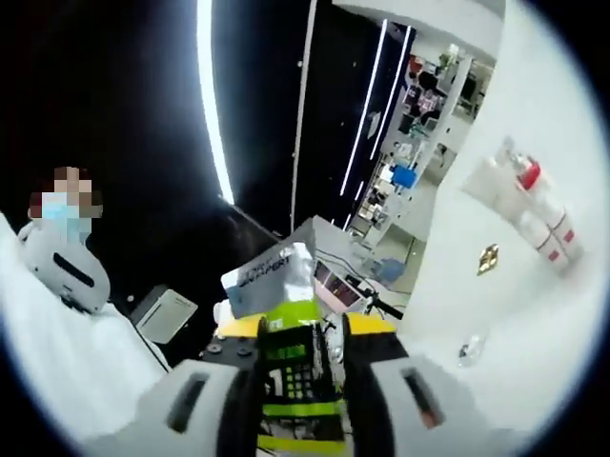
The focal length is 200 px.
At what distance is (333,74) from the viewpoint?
2633 millimetres

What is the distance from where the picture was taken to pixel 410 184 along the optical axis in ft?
8.456

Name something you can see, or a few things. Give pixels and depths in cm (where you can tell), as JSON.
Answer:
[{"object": "bottles", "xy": [529, 209]}, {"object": "sachet", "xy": [281, 328], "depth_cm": 10.1}, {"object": "gold packet", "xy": [488, 258]}, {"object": "clear packet", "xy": [467, 348]}]

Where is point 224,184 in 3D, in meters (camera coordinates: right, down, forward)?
(-0.868, -0.477, 2.051)

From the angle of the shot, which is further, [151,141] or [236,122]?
[236,122]

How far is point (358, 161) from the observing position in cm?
536.0

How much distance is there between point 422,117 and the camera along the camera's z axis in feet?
11.071

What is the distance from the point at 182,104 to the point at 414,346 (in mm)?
2310

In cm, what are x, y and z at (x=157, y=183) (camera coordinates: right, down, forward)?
(-159.3, -48.4, 173.0)

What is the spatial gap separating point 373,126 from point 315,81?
114.64 inches

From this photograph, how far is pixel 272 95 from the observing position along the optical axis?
6.738 ft

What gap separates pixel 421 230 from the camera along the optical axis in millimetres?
2634

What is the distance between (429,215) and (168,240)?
3640 mm

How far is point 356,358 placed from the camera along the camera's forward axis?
0.064 meters

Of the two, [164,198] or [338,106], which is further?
[338,106]

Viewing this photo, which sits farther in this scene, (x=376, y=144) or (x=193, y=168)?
(x=376, y=144)

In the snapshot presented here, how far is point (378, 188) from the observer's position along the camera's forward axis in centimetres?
520.7

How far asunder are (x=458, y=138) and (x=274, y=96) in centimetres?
222.8
